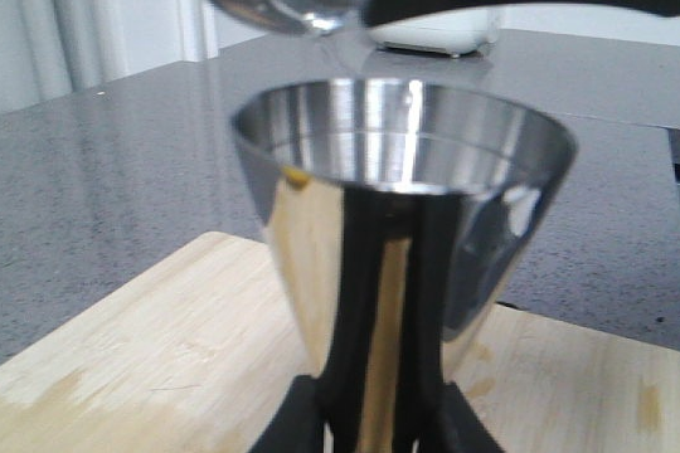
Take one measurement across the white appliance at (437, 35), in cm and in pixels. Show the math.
Physical span ~ 19.3 cm
Opposite edges: (380, 45), (499, 26)
Span in pixels = sqrt((499 - 380)**2 + (45 - 26)**2) = 121 px
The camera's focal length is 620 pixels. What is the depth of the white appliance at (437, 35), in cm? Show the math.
Depth = focal length * physical span / span in pixels = 620 * 19.3 / 121 = 98.9 cm
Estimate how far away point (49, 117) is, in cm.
61.5
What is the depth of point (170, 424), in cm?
24.4
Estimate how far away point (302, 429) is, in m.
0.089
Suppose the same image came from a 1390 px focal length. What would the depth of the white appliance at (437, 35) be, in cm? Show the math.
Depth = focal length * physical span / span in pixels = 1390 * 19.3 / 121 = 221.7 cm
